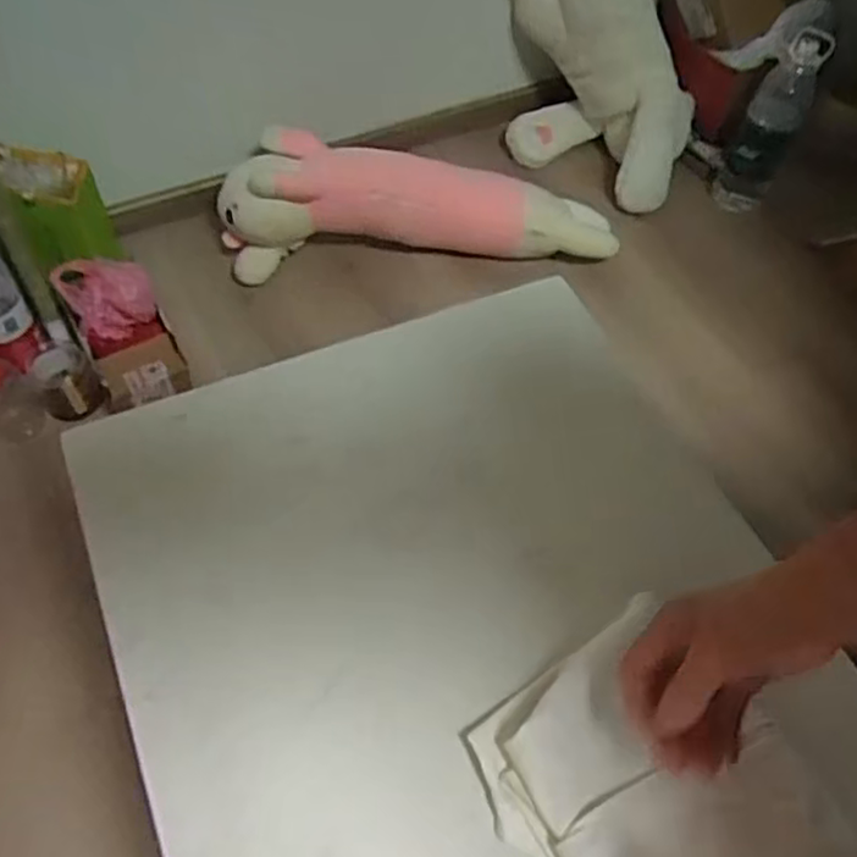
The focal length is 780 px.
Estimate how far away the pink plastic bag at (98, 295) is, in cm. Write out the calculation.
Edge pixels: (51, 284), (151, 284)
True size ≈ 14.4 cm
Size in the image = 151 − 51 = 100 px
Distance = focal length × true size / size in the image = 780 × 14.4 / 100 = 112.3 cm
